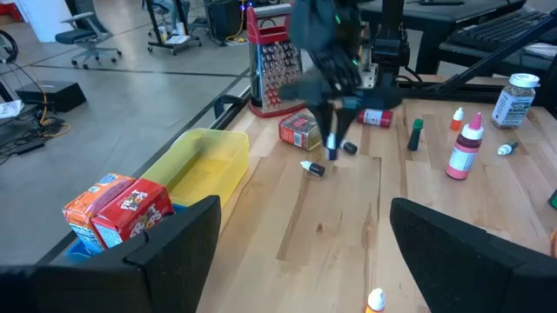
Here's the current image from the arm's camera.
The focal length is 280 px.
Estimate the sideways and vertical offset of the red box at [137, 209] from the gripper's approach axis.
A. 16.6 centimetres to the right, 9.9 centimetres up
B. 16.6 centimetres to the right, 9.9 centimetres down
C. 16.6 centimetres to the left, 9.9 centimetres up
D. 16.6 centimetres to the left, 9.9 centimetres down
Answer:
D.
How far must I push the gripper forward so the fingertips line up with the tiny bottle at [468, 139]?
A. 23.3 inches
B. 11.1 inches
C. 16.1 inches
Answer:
B.
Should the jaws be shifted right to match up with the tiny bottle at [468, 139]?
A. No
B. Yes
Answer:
B.
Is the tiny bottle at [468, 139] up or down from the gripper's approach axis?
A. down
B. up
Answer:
A.
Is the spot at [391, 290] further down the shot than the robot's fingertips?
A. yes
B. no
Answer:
A.
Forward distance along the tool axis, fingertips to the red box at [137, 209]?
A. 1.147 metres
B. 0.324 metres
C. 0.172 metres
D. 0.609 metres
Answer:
C.
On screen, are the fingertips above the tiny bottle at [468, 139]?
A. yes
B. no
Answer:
B.
